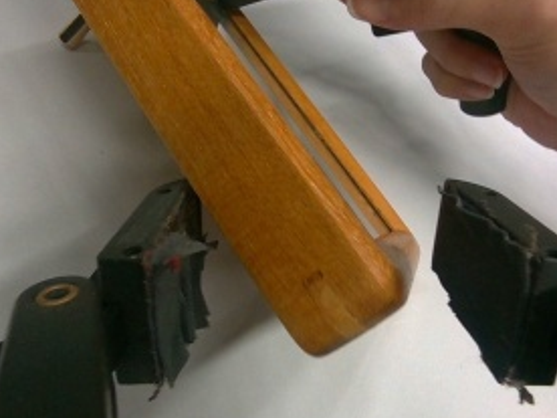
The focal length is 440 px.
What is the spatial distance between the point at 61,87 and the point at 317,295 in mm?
135

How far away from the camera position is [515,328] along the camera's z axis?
0.076 metres

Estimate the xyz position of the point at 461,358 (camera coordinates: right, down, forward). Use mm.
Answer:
(78, 64, 187)

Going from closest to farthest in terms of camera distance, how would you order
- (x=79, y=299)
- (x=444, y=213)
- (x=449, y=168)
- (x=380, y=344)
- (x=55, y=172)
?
(x=79, y=299), (x=444, y=213), (x=55, y=172), (x=380, y=344), (x=449, y=168)

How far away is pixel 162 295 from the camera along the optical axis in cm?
7.7

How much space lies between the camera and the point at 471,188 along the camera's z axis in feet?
0.318

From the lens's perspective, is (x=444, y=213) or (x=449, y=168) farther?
(x=449, y=168)

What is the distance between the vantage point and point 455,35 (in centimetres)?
18.8

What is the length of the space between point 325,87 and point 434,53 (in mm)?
66

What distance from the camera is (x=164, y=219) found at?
0.278 feet

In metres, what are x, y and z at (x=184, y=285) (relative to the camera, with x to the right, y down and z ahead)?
(-0.019, 0.015, 0.087)

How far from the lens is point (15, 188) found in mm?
143

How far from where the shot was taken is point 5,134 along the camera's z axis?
0.151m

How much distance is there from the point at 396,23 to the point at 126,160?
0.118 m

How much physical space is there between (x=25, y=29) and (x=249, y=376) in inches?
6.39

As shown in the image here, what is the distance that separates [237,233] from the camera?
0.101m

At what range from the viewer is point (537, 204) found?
0.280m

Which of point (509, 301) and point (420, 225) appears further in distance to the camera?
point (420, 225)

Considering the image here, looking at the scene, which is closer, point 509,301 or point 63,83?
point 509,301

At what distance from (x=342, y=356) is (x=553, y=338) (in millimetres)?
97

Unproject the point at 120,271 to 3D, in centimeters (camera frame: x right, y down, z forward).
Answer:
(-2.6, 1.0, 7.2)

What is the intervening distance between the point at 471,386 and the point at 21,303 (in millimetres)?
176

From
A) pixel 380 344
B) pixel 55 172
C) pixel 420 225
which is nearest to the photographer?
pixel 55 172
